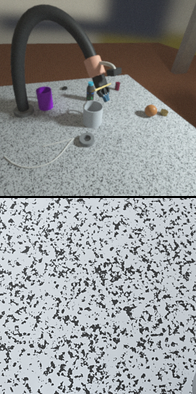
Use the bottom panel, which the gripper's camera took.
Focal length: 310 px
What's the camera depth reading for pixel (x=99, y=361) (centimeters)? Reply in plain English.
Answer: That's 24.4cm.
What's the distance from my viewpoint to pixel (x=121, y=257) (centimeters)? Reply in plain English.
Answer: About 27.1cm from the camera.
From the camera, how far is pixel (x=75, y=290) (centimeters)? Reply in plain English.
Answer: Somewhere near 25.7cm.
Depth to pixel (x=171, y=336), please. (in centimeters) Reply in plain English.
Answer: About 25.8cm.
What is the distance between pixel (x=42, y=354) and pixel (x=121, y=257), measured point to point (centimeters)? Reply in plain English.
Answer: roughly 10.5cm
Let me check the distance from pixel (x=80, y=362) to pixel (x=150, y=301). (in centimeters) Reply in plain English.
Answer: Approximately 7.8cm.
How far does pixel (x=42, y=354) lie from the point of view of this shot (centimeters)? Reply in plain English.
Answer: Pixel (x=42, y=354) sits about 23.9cm away.
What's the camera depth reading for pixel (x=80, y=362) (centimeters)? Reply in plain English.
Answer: It's roughly 24.1cm from the lens.
